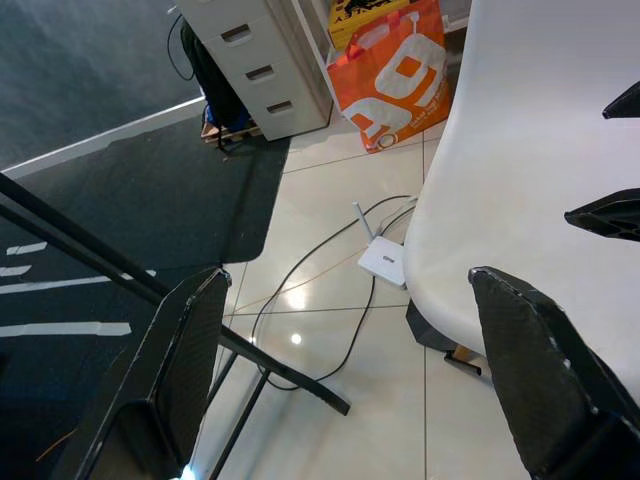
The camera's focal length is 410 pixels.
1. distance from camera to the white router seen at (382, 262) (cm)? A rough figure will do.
100 centimeters
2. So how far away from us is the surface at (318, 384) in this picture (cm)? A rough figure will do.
83 centimeters
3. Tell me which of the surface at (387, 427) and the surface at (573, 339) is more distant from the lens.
the surface at (387, 427)
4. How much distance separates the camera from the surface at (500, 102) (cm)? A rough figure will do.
61 centimeters
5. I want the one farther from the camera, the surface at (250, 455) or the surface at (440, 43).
the surface at (440, 43)
